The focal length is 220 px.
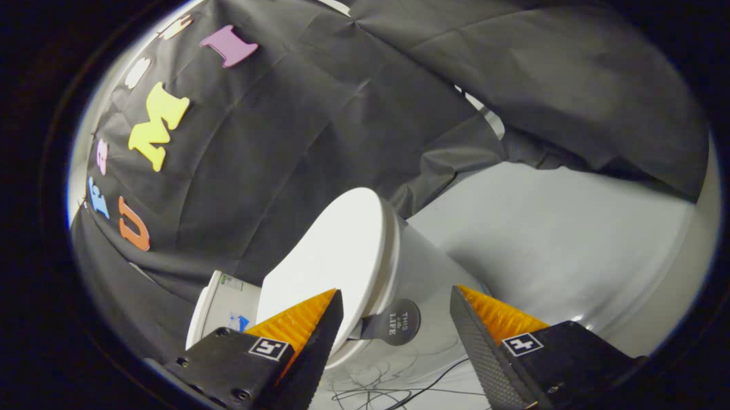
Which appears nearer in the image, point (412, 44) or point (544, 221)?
point (544, 221)

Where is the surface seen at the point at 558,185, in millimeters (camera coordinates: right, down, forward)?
(504, -60, 411)

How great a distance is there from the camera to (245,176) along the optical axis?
0.882 meters

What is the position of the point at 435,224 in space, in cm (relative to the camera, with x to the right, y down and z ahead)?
(26.2, 8.5, 79.4)

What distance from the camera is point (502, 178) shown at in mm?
634

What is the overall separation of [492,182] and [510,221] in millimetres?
214

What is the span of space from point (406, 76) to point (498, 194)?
1.964 ft

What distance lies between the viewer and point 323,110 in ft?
2.753

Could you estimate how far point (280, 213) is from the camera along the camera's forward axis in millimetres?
1010

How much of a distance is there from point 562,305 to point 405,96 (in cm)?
91.6

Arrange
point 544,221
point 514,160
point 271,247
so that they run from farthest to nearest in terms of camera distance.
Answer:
point 271,247 > point 514,160 > point 544,221

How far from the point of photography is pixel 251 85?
27.46 inches

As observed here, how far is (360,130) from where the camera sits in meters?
0.902

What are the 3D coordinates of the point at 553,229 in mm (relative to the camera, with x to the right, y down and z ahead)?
(433, 69, 369)

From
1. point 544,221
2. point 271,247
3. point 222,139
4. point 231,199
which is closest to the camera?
point 544,221

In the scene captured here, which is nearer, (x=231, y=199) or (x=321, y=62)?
(x=321, y=62)

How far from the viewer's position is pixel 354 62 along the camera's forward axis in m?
0.688

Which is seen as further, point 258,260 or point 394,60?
point 258,260

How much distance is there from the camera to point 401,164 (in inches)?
39.55

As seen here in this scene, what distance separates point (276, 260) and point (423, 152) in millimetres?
993

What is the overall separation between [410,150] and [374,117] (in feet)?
0.775

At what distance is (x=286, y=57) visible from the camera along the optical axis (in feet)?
2.203

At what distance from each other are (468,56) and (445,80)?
0.909 ft
